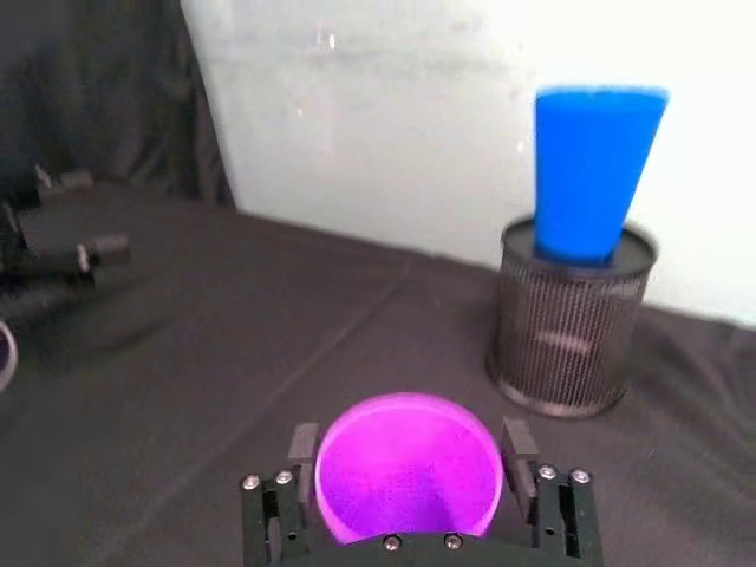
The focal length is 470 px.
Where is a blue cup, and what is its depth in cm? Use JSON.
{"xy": [594, 132], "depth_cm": 21.5}
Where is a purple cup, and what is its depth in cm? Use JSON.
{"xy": [408, 463], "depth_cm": 16.1}
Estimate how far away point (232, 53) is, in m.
0.865
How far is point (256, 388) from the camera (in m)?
0.316
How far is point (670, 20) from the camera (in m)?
0.519
